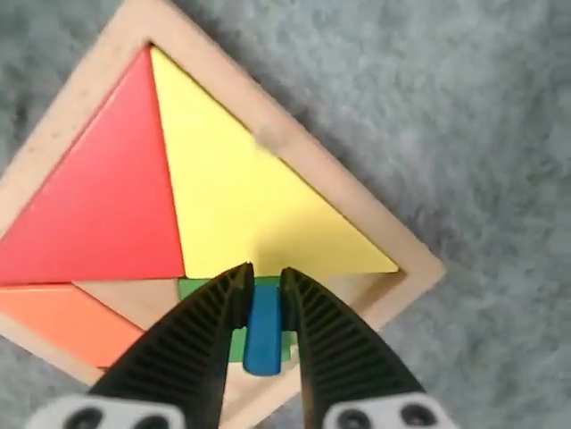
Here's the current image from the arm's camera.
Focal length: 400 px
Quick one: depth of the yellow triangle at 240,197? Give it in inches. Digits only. 4.8
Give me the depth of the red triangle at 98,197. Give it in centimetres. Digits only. 12.2
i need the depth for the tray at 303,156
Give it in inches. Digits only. 4.6
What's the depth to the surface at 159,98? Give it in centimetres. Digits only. 11.0
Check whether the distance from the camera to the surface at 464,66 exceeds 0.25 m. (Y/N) N
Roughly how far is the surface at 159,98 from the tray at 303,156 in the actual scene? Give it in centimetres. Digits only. 4.3
